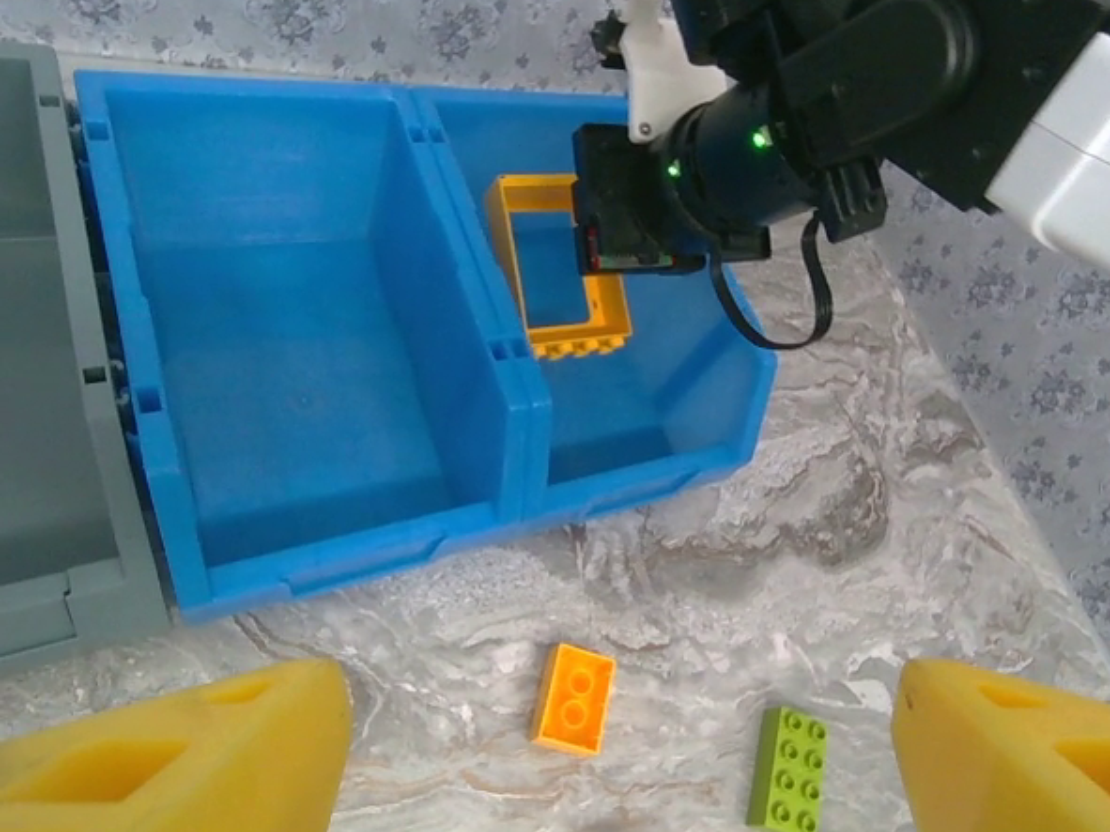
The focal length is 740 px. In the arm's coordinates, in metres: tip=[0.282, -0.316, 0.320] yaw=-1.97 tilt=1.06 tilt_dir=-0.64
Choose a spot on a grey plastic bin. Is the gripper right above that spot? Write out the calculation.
Grey plastic bin: pixel (46, 350)
Spot straight below the gripper: (354, 830)
Error right in the picture ≈ -0.190 m
Error up in the picture ≈ 0.204 m
Picture right, in the arm's axes = (cos(yaw), sin(yaw)) = (cos(-1.97), sin(-1.97)) = (-0.389, -0.921)
Picture up, in the arm's axes = (-sin(yaw), cos(yaw)) = (0.921, -0.389)
Move = error right × picture right + error up × picture up = -0.190 × (-0.389, -0.921) + 0.204 × (0.921, -0.389) = (0.262, 0.096) m
Goal = tip + move = (0.282, -0.316) + (0.262, 0.096) = (0.544, -0.220) m
Distance to move = √(0.262² + 0.096²) = 0.279 m
Lined up (within 0.02 m)? 0.279 ≥ 0.02, so no
